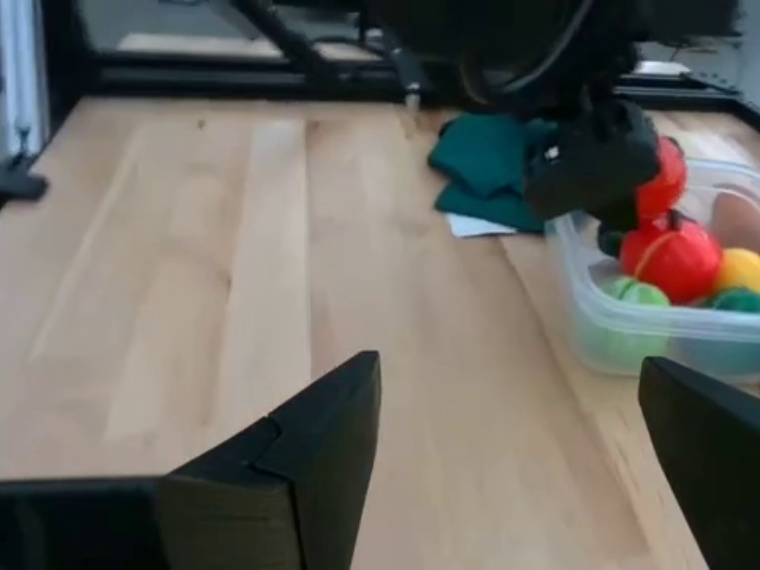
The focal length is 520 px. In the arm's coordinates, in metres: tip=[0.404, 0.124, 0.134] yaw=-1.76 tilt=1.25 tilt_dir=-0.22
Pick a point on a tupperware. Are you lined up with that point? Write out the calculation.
Tupperware: at (716, 293)
Spot straight below the gripper: below the picture
Error right in the picture: about 0.155 m
Error up in the picture: about 0.169 m
Picture right, in the arm's axes = (cos(yaw), sin(yaw)) = (cos(-1.76), sin(-1.76)) = (-0.188, -0.982)
Picture up, in the arm's axes = (-sin(yaw), cos(yaw)) = (0.982, -0.188)
Move = error right * picture right + error up * picture up = 0.155 * (-0.188, -0.982) + 0.169 * (0.982, -0.188) = (0.137, -0.184) m
Target = tip + move = (0.404, 0.124) + (0.137, -0.184) = (0.541, -0.060) m
Length of the move = sqrt(0.137^2 + (-0.184)^2) = 0.229 m
Lined up (within 0.02 m)? 0.229 >= 0.02, so no
